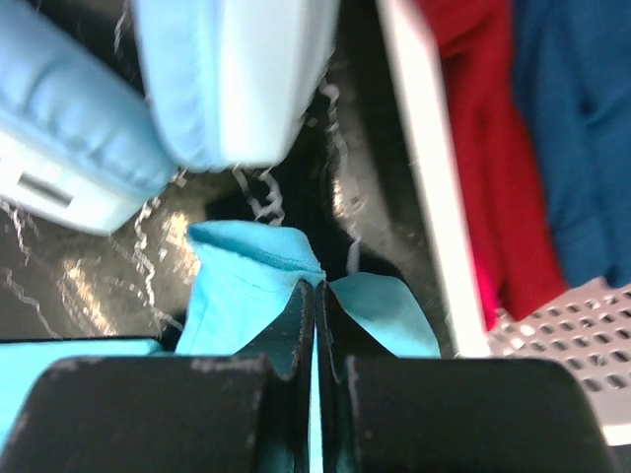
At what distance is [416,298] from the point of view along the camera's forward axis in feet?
0.758

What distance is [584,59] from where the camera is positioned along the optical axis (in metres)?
0.128

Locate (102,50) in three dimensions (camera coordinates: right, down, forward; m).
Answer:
(-0.100, -0.087, 0.176)

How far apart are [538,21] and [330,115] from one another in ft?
0.313

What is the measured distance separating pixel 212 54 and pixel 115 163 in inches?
1.92

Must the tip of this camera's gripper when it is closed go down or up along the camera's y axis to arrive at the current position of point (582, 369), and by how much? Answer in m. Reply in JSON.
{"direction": "down", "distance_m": 0.042}

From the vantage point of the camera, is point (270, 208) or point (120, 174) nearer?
point (120, 174)

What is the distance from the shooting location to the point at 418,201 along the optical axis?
21.1cm

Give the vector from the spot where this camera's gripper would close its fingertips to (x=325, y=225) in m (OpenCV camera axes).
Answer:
(0.005, -0.028, 0.062)

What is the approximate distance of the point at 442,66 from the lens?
0.359 feet

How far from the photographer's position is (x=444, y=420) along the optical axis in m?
0.030

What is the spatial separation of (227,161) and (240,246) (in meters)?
0.055

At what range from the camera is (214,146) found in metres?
0.118

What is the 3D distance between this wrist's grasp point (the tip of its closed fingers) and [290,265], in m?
0.024

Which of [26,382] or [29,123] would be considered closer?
[29,123]

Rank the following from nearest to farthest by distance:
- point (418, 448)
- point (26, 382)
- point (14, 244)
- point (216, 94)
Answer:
point (418, 448) < point (216, 94) < point (14, 244) < point (26, 382)

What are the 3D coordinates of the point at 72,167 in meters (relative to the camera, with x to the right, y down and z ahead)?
(-0.075, -0.022, 0.116)

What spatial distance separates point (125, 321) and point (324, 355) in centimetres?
18.4

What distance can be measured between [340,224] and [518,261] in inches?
3.57

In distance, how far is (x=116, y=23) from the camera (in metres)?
0.172

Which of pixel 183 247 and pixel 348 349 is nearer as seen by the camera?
pixel 348 349

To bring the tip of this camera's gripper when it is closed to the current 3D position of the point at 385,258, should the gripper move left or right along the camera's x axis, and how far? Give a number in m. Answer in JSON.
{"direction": "right", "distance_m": 0.039}

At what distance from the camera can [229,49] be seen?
0.329 ft

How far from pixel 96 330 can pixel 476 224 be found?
0.702ft

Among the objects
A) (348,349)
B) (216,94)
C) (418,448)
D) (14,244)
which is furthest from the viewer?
(14,244)

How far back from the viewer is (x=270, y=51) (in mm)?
103

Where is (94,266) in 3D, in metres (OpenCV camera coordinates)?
(-0.124, 0.014, 0.211)
